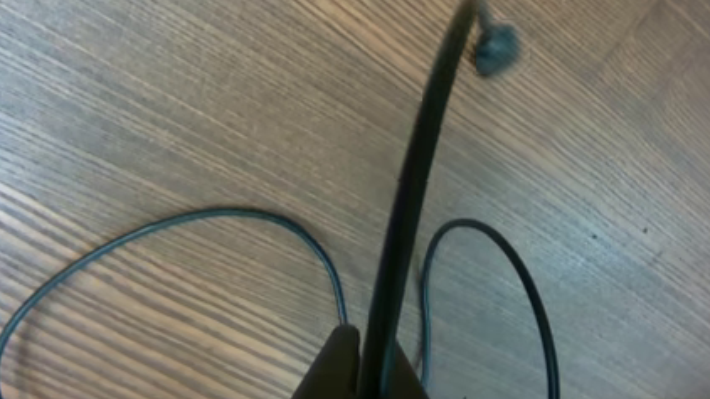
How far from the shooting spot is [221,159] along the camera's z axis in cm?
22.5

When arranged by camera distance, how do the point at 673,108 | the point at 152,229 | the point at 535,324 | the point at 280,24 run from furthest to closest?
1. the point at 535,324
2. the point at 673,108
3. the point at 152,229
4. the point at 280,24

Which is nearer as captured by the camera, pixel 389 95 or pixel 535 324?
pixel 389 95

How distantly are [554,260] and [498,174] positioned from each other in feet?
0.20

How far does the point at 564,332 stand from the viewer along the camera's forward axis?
297mm

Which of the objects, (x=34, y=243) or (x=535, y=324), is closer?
(x=34, y=243)

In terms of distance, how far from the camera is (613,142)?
25.9 cm

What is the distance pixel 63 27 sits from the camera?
196 millimetres

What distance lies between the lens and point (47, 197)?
0.713 feet

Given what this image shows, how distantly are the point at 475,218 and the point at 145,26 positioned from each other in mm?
164

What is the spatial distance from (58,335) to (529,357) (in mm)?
231

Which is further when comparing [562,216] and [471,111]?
[562,216]

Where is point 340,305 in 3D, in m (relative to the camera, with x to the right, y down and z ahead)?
(-0.007, 0.049, 0.261)

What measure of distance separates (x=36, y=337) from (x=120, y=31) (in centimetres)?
13.6

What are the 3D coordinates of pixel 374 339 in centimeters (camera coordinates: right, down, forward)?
(0.3, 2.1, 8.6)

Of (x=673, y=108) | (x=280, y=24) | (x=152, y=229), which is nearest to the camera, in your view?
(x=280, y=24)

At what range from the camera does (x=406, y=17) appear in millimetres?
217

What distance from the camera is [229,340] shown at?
258mm

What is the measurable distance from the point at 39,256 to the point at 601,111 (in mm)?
254

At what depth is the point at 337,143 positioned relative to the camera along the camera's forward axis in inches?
9.14

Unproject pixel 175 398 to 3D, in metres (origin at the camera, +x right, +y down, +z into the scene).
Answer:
(-0.084, 0.093, 0.264)

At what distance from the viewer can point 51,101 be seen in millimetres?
204
